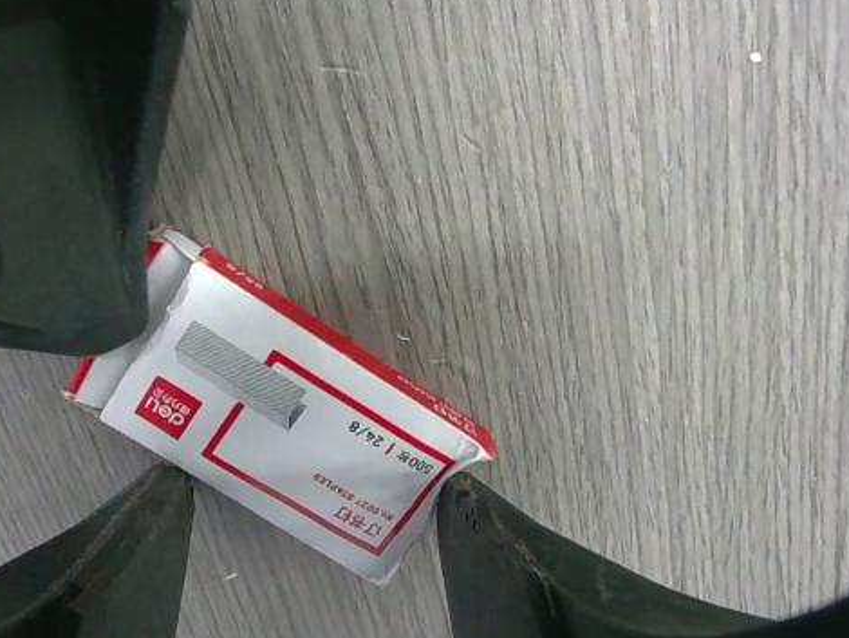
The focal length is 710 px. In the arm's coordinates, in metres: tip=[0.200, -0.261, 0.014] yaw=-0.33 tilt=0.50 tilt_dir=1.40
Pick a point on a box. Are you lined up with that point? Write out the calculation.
Box: pixel (239, 387)
Spot straight below the gripper: (310, 483)
Error right in the image ≈ -0.012 m
Error up in the image ≈ 0.026 m
Image right, in the arm's axes = (cos(yaw), sin(yaw)) = (cos(-0.33), sin(-0.33)) = (0.946, -0.324)
Image up, in the arm's axes = (-sin(yaw), cos(yaw)) = (0.324, 0.946)
Move = error right · image right + error up · image up = -0.012 · (0.946, -0.324) + 0.026 · (0.324, 0.946) = (-0.003, 0.028) m
Goal = tip + move = (0.200, -0.261) + (-0.003, 0.028) = (0.197, -0.233) m
Length of the move = √((-0.003)² + 0.028²) = 0.028 m
Lined up (within 0.02 m)? 0.028 ≥ 0.02, so no
